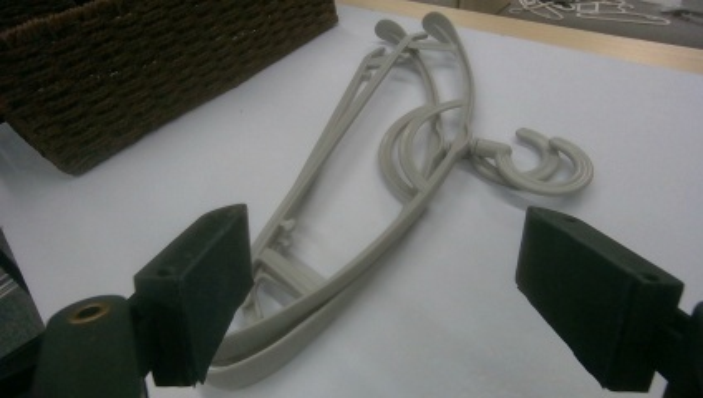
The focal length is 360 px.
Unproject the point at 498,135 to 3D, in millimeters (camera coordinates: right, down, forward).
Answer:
(123, -53, 300)

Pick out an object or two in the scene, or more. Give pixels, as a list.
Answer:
- hangers (415, 166)

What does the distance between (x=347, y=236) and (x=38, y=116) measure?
11.03 inches

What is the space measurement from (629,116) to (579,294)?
0.294 meters

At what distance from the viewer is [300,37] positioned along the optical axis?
0.457 m

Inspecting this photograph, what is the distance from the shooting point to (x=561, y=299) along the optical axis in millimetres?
83

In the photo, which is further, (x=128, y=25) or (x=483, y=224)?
(x=128, y=25)

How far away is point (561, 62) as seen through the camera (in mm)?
360

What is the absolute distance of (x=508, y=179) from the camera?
0.835ft

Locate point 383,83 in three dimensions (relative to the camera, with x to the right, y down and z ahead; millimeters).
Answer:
(35, -120, 377)

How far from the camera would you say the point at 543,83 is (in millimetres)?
339

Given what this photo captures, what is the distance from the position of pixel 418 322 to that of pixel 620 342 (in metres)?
0.143

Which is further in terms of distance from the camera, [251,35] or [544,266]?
[251,35]

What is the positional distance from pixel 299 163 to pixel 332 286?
0.432 ft

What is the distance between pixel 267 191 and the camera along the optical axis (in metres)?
0.291

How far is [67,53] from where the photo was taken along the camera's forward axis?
29.6cm

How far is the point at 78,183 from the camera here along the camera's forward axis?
1.084 feet

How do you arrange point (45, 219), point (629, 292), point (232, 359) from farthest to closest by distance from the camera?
point (45, 219)
point (232, 359)
point (629, 292)
